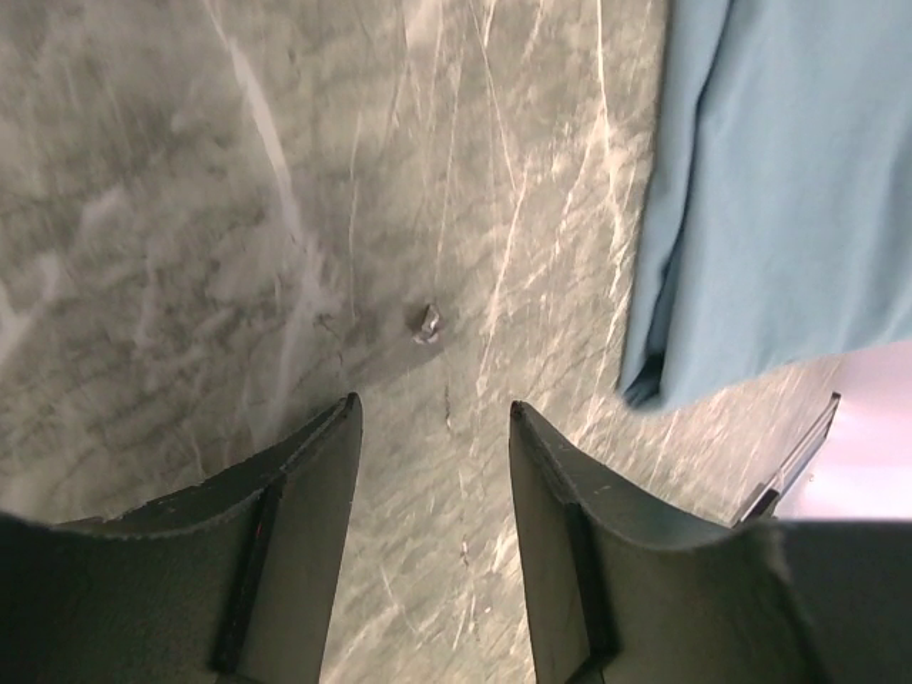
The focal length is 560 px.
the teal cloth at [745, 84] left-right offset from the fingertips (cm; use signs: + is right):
+12
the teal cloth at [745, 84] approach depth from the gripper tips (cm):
14
